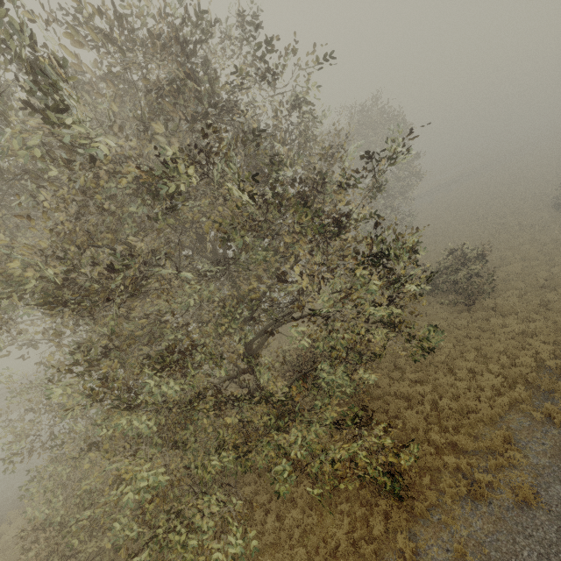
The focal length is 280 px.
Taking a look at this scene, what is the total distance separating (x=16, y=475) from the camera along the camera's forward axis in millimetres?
16500

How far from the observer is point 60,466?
10141 millimetres

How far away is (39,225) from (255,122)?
6.01m

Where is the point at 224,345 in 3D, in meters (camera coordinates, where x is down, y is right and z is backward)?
(2.09, -1.78, -8.96)

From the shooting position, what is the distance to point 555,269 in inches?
703

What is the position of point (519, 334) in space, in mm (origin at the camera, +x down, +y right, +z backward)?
(2767, 12261, -14398)

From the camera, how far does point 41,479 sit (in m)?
10.1

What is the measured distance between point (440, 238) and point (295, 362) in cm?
2220

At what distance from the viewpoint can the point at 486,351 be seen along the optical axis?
13766 millimetres

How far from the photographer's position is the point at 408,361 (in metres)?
15.0

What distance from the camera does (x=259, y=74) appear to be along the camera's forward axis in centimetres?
578

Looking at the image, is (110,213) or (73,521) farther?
(73,521)

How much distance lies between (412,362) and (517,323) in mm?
6020

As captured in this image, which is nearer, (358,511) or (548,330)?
(358,511)

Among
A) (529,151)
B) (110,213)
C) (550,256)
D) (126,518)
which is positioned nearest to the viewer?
(110,213)

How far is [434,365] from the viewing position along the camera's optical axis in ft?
46.3

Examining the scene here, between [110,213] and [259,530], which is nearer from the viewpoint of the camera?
[110,213]

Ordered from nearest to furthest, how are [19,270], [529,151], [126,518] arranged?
1. [19,270]
2. [126,518]
3. [529,151]

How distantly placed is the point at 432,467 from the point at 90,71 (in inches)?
562

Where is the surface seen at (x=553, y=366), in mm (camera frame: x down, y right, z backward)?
(3586, 11339, -11648)

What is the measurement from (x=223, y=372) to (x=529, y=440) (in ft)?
36.7

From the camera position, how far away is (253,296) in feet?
24.8
